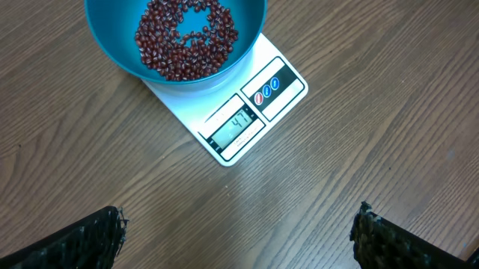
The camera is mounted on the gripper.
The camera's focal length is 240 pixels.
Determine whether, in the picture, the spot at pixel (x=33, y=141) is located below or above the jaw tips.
Above
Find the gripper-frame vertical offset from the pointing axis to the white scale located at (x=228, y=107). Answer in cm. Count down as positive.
3.0
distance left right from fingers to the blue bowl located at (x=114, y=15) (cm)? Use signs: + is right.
-13.1
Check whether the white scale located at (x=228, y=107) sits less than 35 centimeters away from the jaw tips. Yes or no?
Yes
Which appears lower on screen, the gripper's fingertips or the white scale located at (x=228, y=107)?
The gripper's fingertips
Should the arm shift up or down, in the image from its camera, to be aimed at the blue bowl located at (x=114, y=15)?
up
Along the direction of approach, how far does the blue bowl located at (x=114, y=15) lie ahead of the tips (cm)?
20.9
